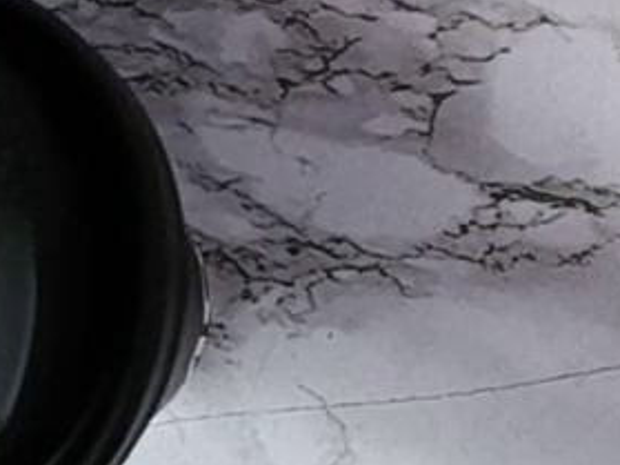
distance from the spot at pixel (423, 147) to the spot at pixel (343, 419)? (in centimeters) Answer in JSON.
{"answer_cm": 7.3}

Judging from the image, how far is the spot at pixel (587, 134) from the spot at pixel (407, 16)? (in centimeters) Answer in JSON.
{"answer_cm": 5.9}

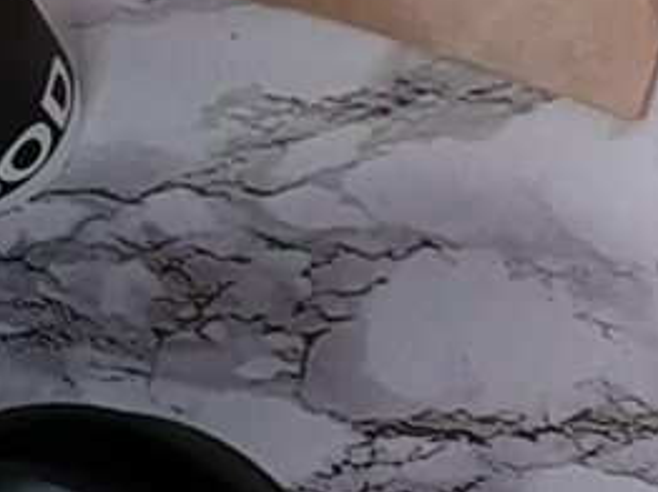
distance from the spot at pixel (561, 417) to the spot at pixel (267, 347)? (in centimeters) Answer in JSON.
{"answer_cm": 7.9}

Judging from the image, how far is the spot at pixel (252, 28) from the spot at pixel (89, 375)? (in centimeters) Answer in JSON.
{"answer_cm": 11.5}

